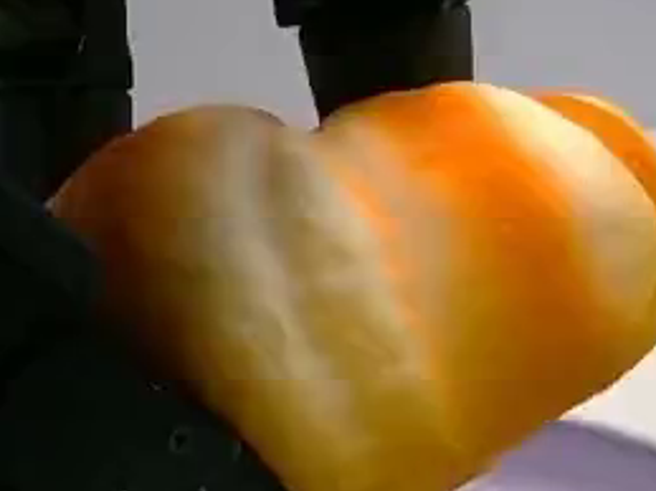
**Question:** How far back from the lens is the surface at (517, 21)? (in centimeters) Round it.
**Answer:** about 48 cm

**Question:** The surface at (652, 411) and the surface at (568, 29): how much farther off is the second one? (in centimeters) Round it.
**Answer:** about 18 cm

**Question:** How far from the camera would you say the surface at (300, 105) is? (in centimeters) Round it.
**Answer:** about 46 cm

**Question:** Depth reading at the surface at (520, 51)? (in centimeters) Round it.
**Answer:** about 48 cm

